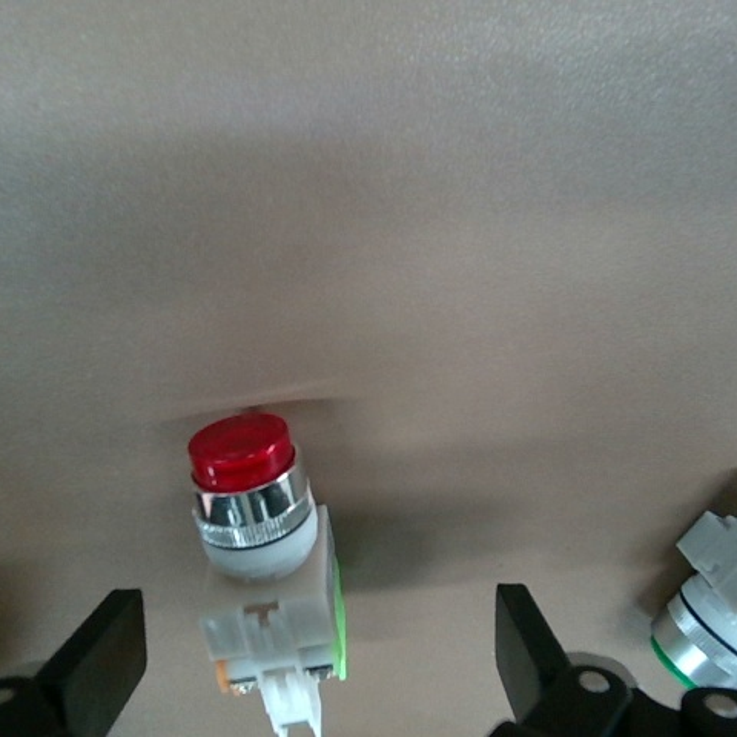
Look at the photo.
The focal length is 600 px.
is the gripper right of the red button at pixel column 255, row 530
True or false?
true
